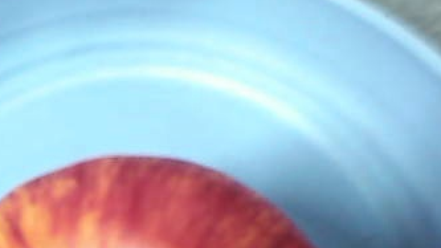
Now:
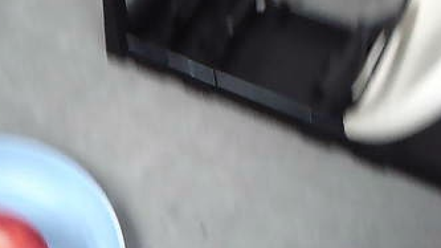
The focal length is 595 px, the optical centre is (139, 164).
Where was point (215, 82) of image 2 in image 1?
out of view
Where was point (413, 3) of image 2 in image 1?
out of view
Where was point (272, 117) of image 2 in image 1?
out of view
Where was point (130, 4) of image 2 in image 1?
out of view
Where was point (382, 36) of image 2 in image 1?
out of view
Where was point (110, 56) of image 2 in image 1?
out of view
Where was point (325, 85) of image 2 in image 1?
out of view
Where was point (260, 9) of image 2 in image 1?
out of view
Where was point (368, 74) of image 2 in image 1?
out of view
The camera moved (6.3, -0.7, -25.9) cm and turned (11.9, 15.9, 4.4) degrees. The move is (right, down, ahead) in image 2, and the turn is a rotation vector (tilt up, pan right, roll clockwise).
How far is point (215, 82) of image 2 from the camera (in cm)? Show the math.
Same point in image 1: out of view, so can't triangulate
Depth by eye ≈ 44.8 cm
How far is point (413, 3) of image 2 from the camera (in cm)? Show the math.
Same point in image 1: out of view, so can't triangulate
Depth by eye ≈ 43.7 cm
